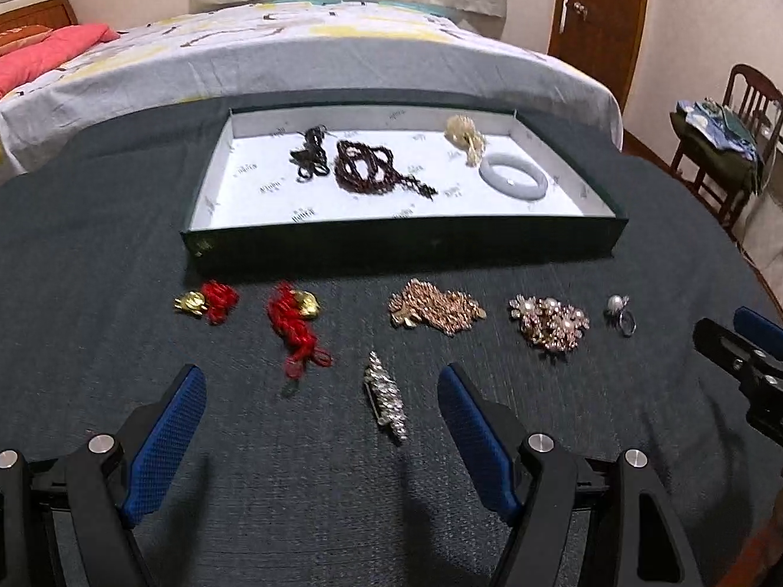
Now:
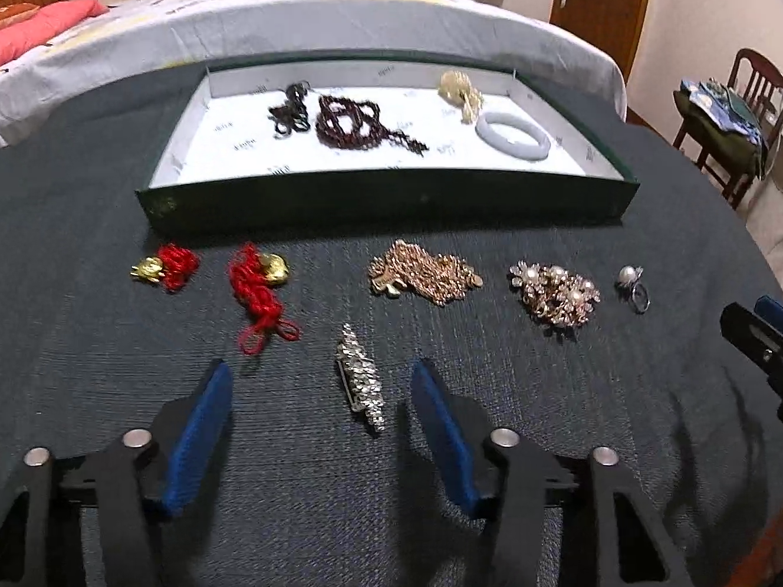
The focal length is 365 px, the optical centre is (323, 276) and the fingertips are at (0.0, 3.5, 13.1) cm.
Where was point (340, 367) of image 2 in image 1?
[367, 388]
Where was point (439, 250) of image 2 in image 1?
[448, 287]
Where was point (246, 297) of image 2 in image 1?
[285, 329]
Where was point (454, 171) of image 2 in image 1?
[460, 218]
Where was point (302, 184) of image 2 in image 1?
[327, 230]
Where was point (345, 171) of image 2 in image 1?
[365, 219]
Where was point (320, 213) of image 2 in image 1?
[344, 255]
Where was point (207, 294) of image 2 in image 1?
[247, 326]
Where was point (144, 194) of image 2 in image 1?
[187, 235]
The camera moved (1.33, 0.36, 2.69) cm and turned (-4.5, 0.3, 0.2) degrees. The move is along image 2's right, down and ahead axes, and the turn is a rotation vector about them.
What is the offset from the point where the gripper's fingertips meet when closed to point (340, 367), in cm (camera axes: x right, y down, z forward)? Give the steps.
Same point in image 1: (367, 388)
Lens distortion: small
Without the rotation = (367, 388) rotated by (4.5, -0.3, -0.2) degrees = (365, 357)
Disparity in x = 365 - 340 = 25 px
Pixels from centre = 365 - 323 = 42 px
Depth = (focal length * move right - pixels from centre * move ahead) / disparity = (365 * 1.33 - 42 * 2.69) / 25 = (485.45 - 112.98) / 25 = 372.47 / 25 = 14.9 cm
Right of the camera = (x - centre x) * depth / focal length = (340 - 323) * 14.9 / 365 = 0.7 cm
Down from the camera = (y - centre y) * depth / focal length = (367 - 276) * 14.9 / 365 = 3.7 cm
Offset = (right, down, depth) - fingertips = (0.7, 3.7, 14.9) - (0.0, 3.5, 13.1) = (0.7, 0.2, 1.8) cm
Between the fingers? no
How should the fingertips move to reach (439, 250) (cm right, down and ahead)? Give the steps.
Same point in image 1: (448, 287)
Lens distortion: small
Without the rotation = (448, 287) rotated by (4.5, -0.3, -0.2) degrees = (446, 258)
Disparity in y = 258 - 250 = 8 px, too small to triangulate
Depth ~ 18.6 cm
Right of the camera ~ 6.2 cm
Down from the camera ~ -1.4 cm
Offset = (right, down, depth) - fingertips = (6.2, -1.4, 18.6) - (0.0, 3.5, 13.1) = (6.2, -4.9, 5.5) cm
Between the fingers? no
